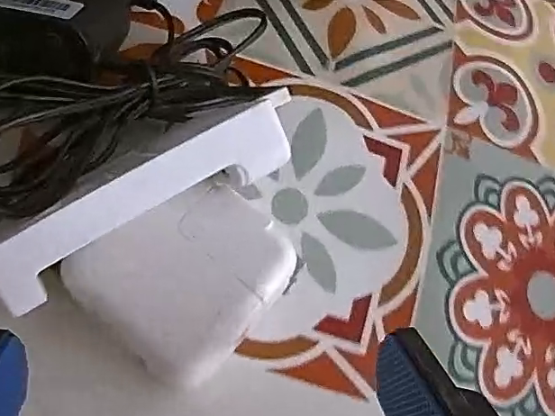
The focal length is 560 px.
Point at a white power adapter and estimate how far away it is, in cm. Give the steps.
Location: (185, 278)
Edges: (118, 338), (247, 201)
Size in pixels = √((247 − 118)² + (338 − 201)²) = 188 px
Real size ≈ 4.4 cm
Distance from the camera = focal length × real size / size in pixels = 560 × 4.4 / 188 = 13.1 cm
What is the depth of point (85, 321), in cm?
14.8
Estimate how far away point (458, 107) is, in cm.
18.6
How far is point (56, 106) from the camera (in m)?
0.140
